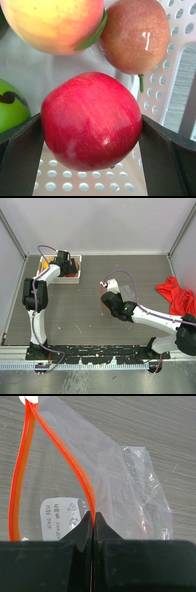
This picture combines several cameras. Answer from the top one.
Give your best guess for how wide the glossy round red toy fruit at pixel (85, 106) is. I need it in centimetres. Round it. It's about 7 centimetres across.
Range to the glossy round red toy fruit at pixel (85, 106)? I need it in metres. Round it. Its depth is about 0.10 metres.
